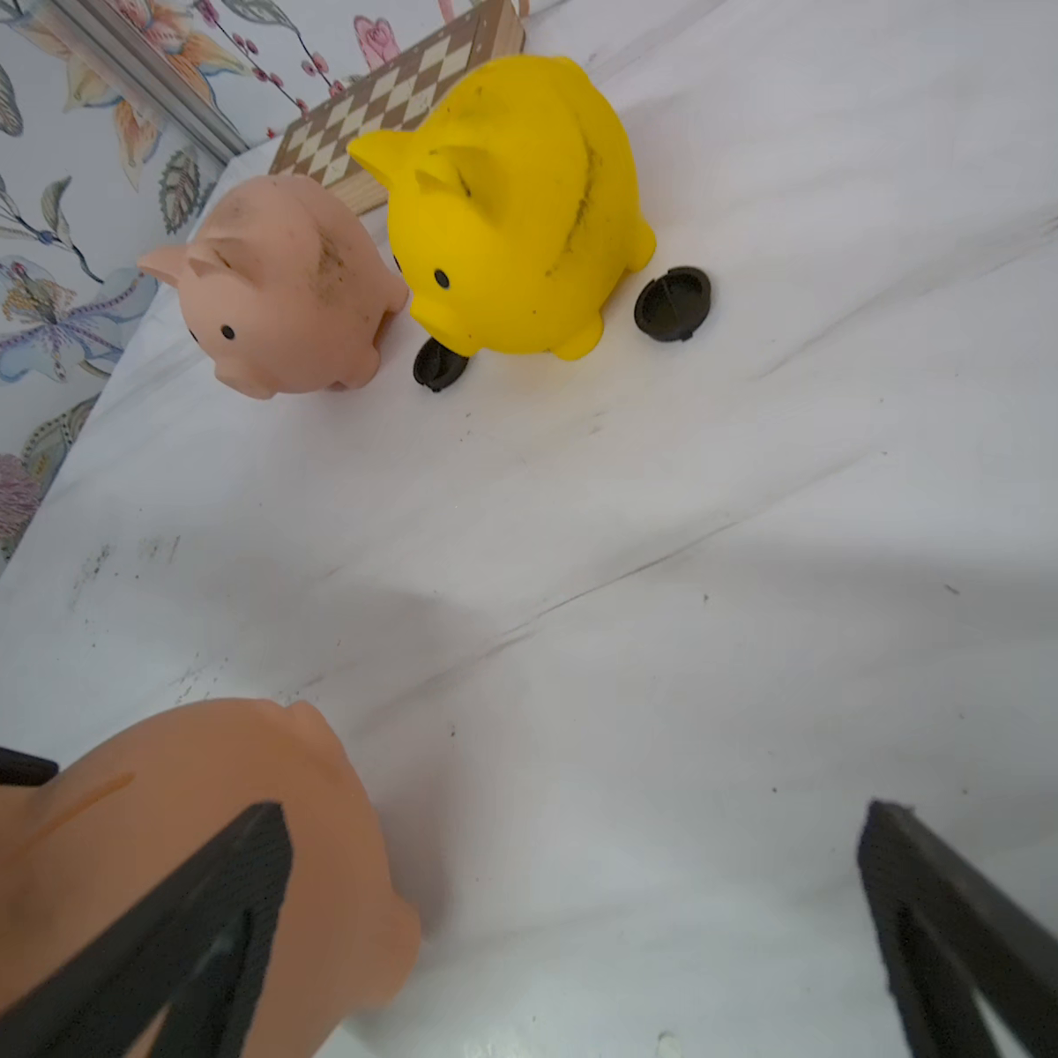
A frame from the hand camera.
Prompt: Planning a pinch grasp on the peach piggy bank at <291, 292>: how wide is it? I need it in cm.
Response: roughly 10.7 cm

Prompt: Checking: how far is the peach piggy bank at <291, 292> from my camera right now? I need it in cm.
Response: roughly 30.6 cm

